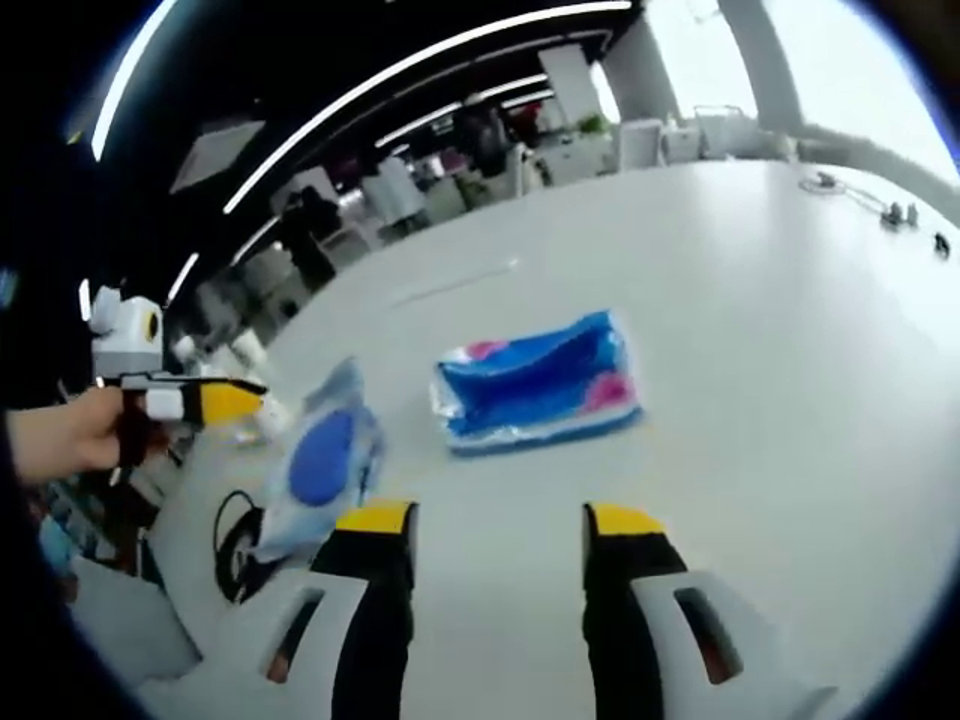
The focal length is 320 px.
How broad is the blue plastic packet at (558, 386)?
13.8 cm.
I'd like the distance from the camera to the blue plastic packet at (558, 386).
21.6 cm.
